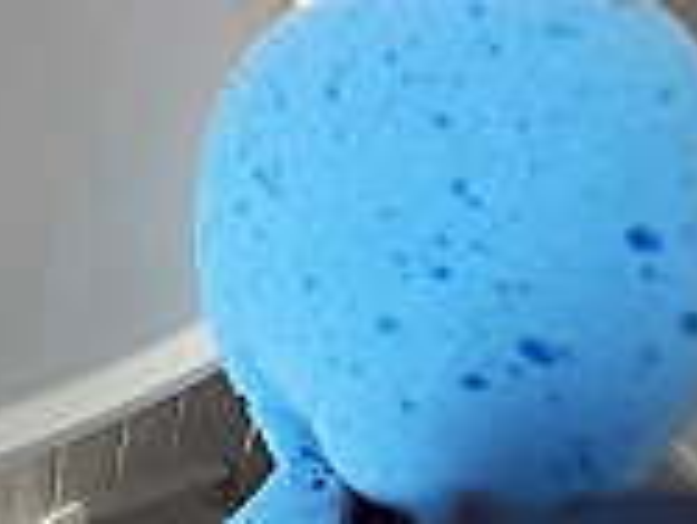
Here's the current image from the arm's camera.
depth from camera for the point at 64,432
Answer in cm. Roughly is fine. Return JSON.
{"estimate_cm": 17}
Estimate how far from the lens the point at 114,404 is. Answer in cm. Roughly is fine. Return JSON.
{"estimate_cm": 18}
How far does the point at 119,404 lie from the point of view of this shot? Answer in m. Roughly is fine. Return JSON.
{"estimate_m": 0.18}
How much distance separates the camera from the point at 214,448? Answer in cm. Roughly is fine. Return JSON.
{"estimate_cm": 81}
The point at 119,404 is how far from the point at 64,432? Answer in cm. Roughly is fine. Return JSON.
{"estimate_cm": 2}
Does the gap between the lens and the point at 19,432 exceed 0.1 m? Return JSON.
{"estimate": true}
